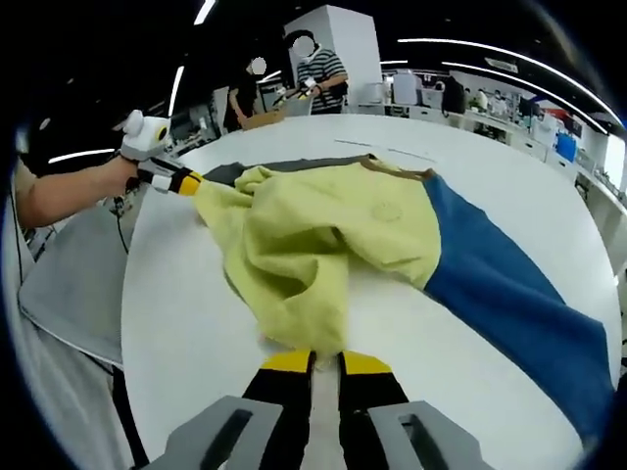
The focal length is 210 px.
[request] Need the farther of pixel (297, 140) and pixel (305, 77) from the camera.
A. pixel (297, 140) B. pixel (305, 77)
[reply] B.
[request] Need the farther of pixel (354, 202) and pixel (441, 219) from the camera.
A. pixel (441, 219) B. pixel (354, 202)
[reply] B.
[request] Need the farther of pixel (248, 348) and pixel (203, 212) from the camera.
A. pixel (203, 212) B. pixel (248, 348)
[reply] A.
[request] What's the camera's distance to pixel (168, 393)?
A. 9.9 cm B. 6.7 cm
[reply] A.
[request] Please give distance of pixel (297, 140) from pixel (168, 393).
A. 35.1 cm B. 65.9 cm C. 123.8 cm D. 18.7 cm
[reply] B.
